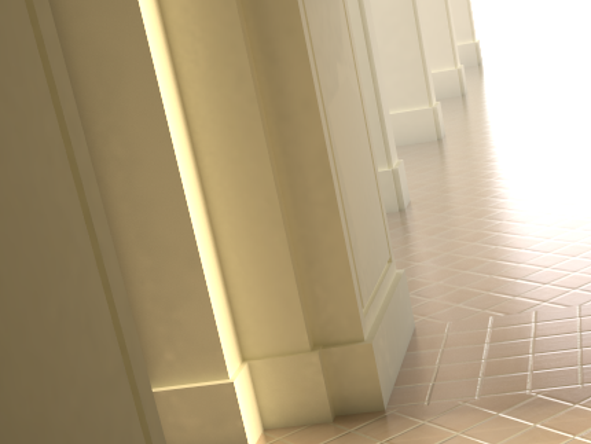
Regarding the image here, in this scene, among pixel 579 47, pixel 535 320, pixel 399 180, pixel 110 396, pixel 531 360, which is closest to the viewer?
pixel 110 396

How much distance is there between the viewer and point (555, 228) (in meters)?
10.2

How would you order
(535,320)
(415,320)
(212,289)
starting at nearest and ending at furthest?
(212,289), (535,320), (415,320)

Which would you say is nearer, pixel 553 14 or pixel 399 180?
pixel 399 180

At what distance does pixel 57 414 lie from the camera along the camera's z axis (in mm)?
3155

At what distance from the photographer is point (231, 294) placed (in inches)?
272

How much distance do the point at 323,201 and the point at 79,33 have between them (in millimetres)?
1522

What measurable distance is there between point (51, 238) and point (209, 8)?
11.2 feet

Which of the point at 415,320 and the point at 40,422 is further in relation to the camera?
the point at 415,320

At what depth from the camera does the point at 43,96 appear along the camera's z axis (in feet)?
11.2

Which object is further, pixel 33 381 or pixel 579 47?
pixel 579 47

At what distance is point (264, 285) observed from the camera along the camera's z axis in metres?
6.85

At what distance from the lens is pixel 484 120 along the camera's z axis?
16.5 m

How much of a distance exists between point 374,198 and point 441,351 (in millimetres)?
1076

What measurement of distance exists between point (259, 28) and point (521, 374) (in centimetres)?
248

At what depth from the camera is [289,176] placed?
22.2ft

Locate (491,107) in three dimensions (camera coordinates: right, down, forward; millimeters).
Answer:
(2828, -1642, 17478)

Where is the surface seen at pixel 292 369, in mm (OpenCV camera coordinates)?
(-21, 842, 6906)

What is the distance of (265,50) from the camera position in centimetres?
662

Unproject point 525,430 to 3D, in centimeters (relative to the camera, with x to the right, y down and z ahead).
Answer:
(122, 110, 623)

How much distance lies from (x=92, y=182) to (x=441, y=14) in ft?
52.6

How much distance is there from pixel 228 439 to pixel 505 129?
9545mm

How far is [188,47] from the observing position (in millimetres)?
6604
